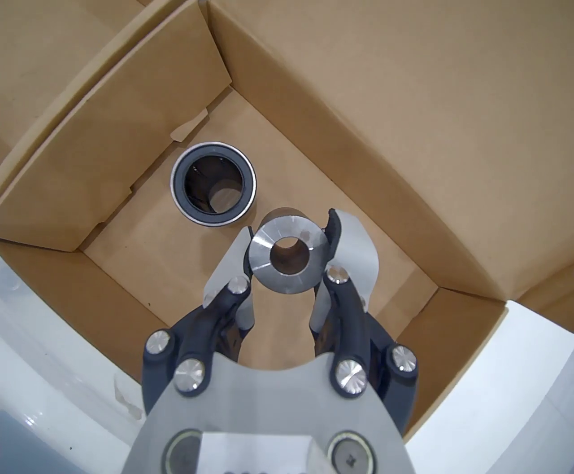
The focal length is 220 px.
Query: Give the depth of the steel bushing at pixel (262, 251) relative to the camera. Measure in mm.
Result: 105 millimetres
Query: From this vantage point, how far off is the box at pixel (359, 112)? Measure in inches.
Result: 5.2 inches
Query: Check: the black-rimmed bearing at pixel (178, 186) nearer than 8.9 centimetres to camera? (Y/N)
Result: N
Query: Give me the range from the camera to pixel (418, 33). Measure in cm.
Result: 10.6 centimetres
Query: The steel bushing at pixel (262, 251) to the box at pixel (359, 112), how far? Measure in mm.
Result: 105 millimetres
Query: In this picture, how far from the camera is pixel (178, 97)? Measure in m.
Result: 0.163 metres
